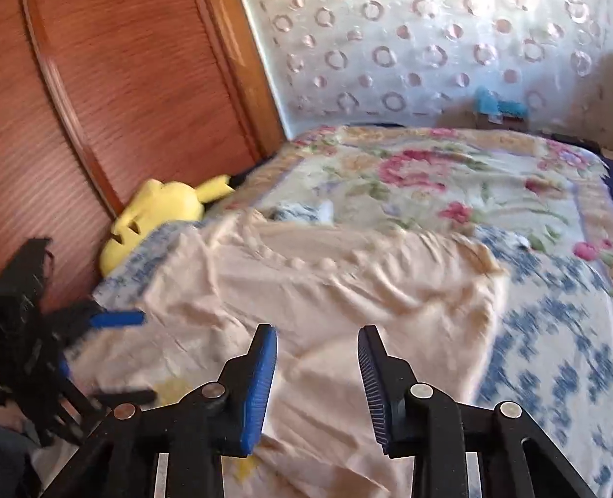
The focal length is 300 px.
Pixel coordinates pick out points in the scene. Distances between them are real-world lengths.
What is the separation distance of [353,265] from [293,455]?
18.7 centimetres

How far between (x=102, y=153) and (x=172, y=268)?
642 millimetres

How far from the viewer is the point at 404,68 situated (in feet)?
4.979

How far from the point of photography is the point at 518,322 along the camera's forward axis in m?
0.204

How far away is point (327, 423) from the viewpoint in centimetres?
19.2

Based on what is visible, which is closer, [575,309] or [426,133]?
[575,309]

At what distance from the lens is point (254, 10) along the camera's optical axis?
5.274 feet

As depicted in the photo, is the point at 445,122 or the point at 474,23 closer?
the point at 474,23

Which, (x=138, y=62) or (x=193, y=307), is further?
(x=138, y=62)

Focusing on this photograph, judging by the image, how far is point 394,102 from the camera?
5.570ft

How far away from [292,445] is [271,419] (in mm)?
28

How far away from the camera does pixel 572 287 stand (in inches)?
7.96

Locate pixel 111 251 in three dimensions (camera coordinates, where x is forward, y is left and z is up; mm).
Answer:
(697, 526, -2)

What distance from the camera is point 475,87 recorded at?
1373 millimetres

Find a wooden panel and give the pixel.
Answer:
[74,95]

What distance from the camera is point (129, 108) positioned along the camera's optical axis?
0.780 metres

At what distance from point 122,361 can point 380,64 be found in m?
1.913

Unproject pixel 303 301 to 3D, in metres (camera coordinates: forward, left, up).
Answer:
(0.286, 0.003, -0.050)
